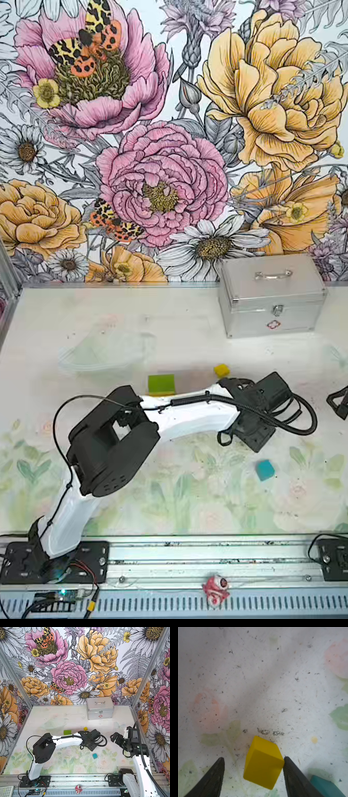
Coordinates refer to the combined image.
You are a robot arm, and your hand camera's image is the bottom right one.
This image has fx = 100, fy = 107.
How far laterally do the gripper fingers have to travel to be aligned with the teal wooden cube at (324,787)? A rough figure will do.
Right: 0.08 m
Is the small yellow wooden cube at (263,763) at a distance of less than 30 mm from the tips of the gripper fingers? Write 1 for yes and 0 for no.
1
